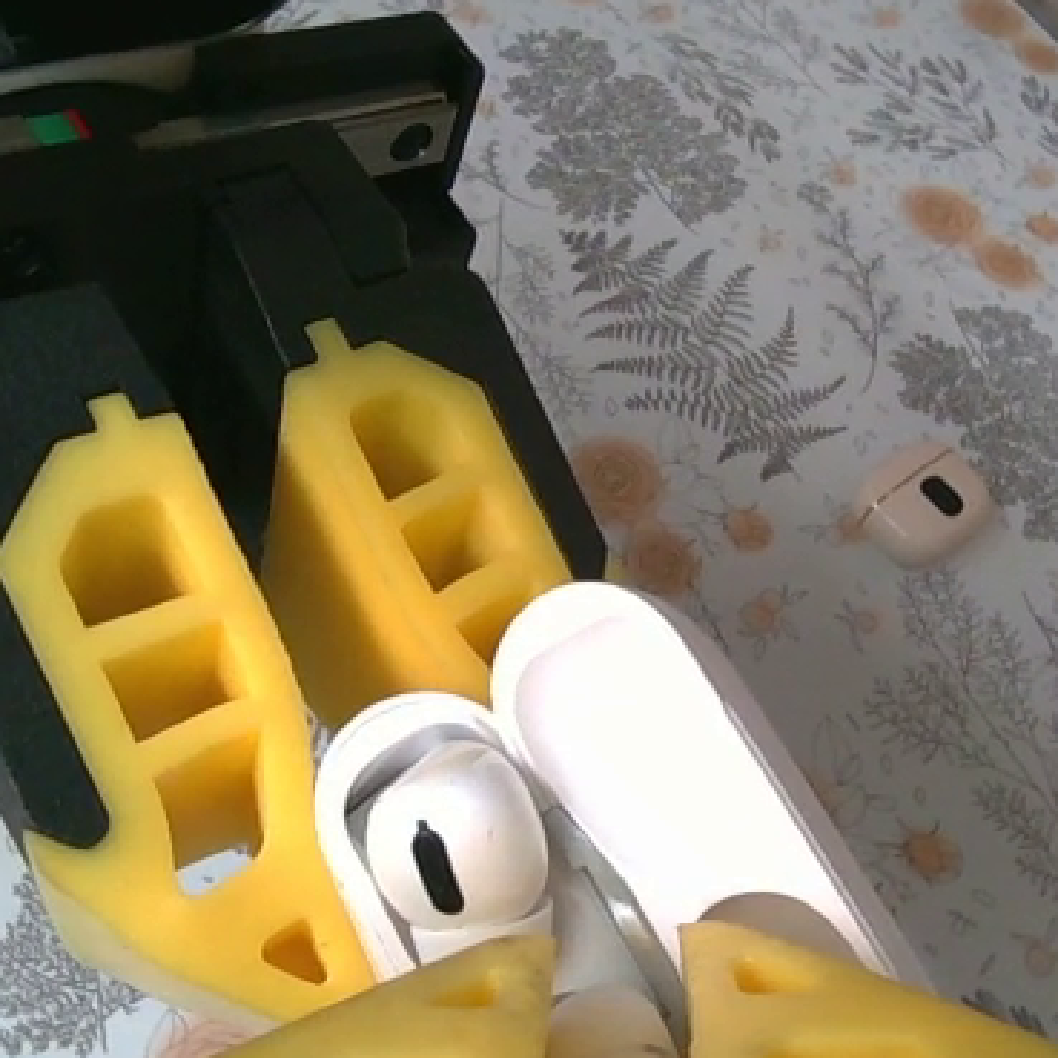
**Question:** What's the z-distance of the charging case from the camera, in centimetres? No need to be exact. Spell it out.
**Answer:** ten centimetres

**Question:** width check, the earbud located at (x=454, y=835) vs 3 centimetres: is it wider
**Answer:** no

